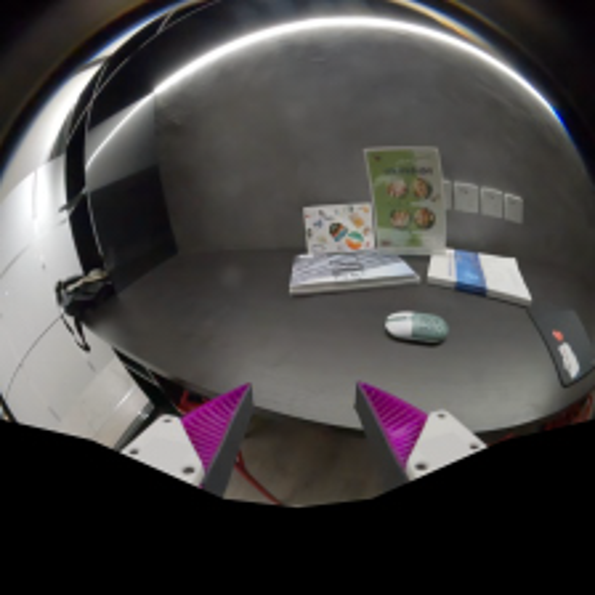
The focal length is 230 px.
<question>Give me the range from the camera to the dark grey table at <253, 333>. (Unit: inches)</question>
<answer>16.0 inches</answer>
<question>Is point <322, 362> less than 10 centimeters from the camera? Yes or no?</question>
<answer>No</answer>
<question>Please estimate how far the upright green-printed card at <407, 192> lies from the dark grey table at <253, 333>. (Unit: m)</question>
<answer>0.523 meters</answer>
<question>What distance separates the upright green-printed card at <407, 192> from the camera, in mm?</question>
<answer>529 millimeters</answer>
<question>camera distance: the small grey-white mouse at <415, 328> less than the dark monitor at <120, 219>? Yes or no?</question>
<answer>Yes</answer>
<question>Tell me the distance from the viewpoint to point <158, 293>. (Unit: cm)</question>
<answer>62.5 centimeters</answer>
